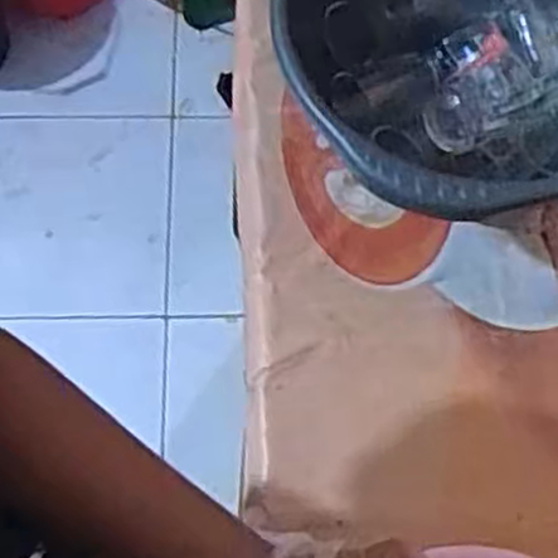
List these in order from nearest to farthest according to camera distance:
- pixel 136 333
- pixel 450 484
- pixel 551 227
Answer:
pixel 450 484, pixel 551 227, pixel 136 333

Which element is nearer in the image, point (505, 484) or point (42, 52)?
point (505, 484)

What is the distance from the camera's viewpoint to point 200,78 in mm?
1774

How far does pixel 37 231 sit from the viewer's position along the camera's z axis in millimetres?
1687

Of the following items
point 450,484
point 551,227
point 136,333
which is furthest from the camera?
point 136,333

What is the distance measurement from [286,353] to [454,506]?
0.193m

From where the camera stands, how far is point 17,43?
1.770m

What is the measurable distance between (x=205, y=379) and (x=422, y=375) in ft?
2.945

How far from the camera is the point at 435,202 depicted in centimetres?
73.6

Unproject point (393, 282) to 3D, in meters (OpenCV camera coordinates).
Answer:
(0.106, 0.003, 0.863)

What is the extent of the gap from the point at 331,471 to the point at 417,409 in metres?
0.093

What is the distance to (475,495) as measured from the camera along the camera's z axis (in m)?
0.785

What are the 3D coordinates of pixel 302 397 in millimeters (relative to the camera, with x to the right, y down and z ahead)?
(21, 103, 821)

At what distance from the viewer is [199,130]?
5.752 ft

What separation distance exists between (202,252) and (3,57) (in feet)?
1.756

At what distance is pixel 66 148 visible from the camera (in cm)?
174.5

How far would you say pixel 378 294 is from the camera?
2.824ft

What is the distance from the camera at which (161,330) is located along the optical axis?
5.413 feet

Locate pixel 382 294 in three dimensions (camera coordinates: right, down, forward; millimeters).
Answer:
(95, 14, 861)

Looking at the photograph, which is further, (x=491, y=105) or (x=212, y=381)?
(x=212, y=381)

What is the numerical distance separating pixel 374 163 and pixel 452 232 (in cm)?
17.2

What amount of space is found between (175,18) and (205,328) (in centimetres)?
60.2

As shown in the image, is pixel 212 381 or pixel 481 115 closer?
pixel 481 115
